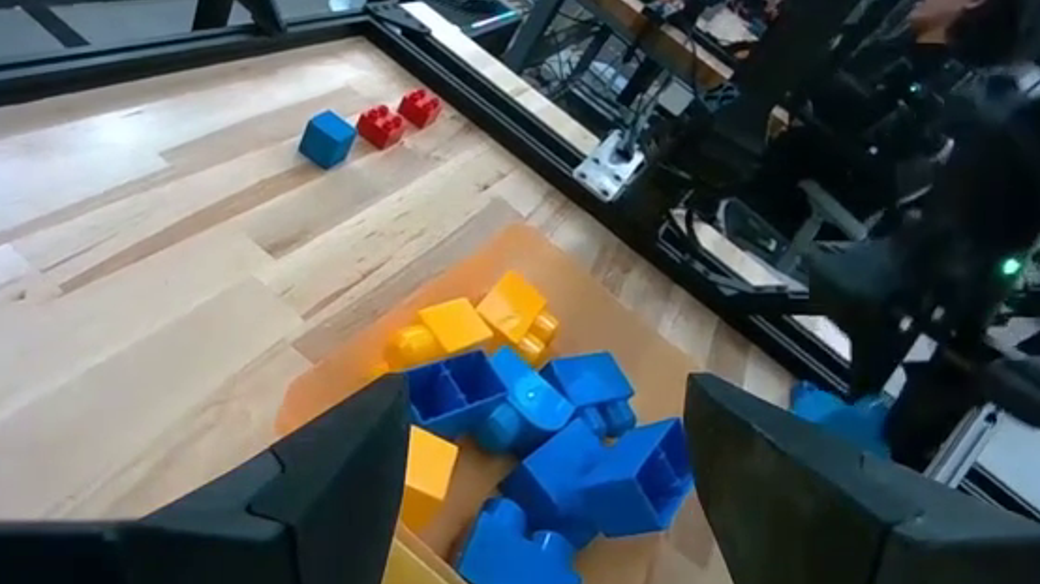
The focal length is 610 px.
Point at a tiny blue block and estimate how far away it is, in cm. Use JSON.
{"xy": [329, 136], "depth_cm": 47.3}
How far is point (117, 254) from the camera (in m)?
0.35
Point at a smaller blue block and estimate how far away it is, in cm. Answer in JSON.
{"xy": [637, 487], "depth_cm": 29.9}
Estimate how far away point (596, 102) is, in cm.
254.6
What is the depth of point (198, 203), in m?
0.40
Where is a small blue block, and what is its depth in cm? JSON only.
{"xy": [528, 417], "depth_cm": 37.5}
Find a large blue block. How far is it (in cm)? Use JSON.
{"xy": [458, 393], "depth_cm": 32.5}
